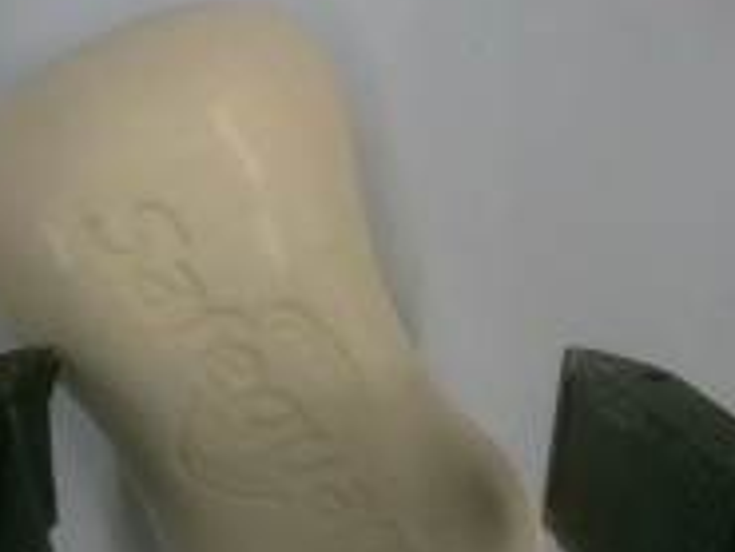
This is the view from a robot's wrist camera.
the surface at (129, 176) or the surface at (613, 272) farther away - the surface at (613, 272)
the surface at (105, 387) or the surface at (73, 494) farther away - the surface at (73, 494)
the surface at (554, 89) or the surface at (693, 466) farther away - the surface at (554, 89)
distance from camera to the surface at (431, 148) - 13.8 cm
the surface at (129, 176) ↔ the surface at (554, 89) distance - 7.1 cm
